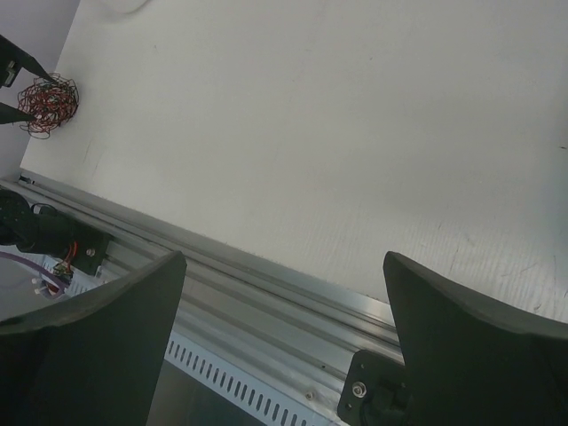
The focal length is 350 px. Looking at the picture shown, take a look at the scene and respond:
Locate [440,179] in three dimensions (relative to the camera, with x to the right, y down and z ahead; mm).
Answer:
(159, -37, 351)

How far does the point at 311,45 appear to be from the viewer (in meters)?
0.444

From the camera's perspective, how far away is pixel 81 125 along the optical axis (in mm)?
635

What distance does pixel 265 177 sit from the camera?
44.0 cm

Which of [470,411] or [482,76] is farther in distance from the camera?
[482,76]

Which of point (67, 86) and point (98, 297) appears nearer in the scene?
point (98, 297)

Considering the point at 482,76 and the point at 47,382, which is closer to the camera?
the point at 47,382

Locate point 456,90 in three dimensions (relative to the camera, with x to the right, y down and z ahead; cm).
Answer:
(18.0, -13.2, 35.9)

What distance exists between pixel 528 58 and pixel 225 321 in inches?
17.00

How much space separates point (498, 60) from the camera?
343mm

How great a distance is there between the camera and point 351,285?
369 mm

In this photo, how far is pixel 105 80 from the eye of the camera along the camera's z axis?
63.0 cm

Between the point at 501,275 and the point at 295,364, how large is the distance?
226 millimetres

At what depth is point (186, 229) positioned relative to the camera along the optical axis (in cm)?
48.0

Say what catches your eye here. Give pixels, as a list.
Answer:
- cables (49, 103)

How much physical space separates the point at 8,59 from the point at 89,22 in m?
0.242

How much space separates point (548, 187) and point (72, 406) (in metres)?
0.380

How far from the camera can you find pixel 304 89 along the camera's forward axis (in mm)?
439
